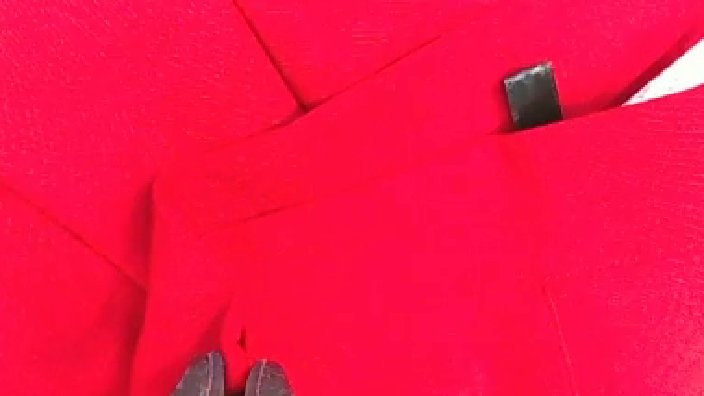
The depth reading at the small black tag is 16.4 centimetres.
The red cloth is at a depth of 14.9 centimetres.
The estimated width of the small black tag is 1.2 centimetres.
